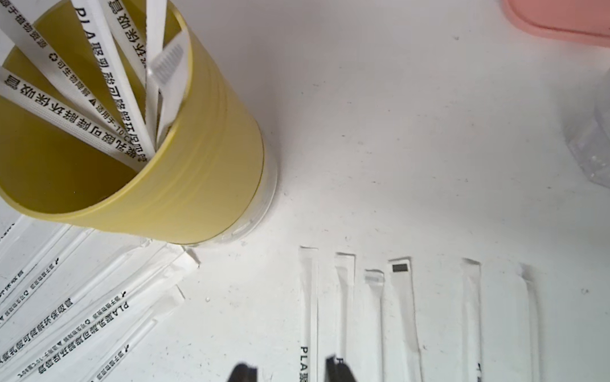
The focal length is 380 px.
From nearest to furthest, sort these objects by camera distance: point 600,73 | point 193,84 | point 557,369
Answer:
point 193,84, point 557,369, point 600,73

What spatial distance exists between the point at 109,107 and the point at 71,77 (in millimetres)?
47

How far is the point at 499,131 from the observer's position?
11.31 inches

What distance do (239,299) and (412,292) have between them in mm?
127

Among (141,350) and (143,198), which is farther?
(141,350)

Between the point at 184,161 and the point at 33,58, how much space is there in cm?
10.2

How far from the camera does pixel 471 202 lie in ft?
0.921

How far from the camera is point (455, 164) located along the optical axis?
28.8 cm

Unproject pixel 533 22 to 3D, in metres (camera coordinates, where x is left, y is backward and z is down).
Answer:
(-0.175, -0.297, -0.122)

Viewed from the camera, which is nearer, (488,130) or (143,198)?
(143,198)

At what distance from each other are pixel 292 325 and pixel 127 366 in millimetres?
137

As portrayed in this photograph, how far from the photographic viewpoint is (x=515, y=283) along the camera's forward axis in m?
0.265

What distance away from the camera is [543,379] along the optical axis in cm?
25.1

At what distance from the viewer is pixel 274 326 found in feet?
0.945

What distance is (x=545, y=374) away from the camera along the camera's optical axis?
0.251 m

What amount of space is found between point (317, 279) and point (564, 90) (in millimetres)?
220

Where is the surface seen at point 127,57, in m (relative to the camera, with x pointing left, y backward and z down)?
(0.088, -0.180, -0.061)

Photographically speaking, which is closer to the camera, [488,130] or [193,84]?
[193,84]

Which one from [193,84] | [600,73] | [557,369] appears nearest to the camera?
[193,84]

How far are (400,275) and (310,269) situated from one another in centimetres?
6.4

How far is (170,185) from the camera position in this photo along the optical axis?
0.571ft

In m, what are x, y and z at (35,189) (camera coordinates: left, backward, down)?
(0.137, -0.187, -0.001)

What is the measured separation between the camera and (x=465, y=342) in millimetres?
258
